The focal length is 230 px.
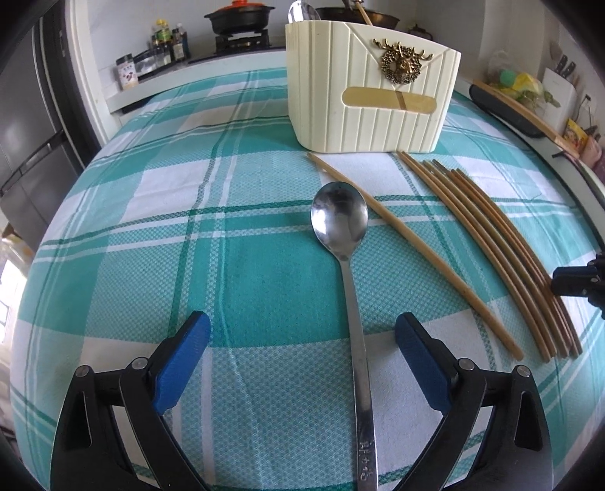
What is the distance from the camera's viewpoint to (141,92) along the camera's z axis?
41.4 centimetres

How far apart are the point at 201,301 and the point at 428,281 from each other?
13.3 centimetres

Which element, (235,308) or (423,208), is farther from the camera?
(423,208)

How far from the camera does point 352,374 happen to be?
0.098m

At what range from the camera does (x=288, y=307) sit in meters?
0.119

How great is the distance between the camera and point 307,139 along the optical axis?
199 millimetres

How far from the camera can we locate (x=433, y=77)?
0.458 feet

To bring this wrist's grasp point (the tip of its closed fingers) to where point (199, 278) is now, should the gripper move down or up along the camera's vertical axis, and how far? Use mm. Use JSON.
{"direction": "up", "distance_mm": 18}

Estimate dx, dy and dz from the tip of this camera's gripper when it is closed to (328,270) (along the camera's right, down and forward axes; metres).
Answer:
(0.016, -0.023, 0.001)

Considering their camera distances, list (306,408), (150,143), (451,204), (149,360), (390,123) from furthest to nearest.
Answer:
1. (150,143)
2. (390,123)
3. (451,204)
4. (306,408)
5. (149,360)

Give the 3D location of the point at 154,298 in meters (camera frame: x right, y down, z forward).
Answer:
(-0.088, 0.030, 0.119)

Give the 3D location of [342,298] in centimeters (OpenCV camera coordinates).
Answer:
(2.2, 2.6, 12.1)

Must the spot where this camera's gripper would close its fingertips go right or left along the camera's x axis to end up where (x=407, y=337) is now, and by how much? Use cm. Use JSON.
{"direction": "right", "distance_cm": 4.9}

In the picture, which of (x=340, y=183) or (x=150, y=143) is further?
(x=150, y=143)

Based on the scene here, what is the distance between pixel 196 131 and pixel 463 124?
43.5 cm

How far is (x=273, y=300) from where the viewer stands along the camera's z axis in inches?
4.77

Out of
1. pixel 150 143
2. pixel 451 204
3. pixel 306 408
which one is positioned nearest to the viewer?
pixel 306 408

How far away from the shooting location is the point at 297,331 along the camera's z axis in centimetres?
11.1

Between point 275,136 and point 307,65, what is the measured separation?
0.095 m

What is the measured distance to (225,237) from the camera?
14.7 cm

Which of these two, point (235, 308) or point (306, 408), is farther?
point (235, 308)

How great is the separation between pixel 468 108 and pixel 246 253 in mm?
622

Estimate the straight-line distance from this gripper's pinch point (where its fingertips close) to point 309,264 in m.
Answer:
0.027

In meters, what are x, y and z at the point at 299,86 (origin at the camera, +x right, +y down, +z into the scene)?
(-0.001, -0.140, 0.165)

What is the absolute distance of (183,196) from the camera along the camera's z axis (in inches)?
6.81

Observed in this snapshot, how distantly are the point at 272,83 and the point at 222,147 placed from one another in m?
0.280

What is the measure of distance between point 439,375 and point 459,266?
0.314 feet
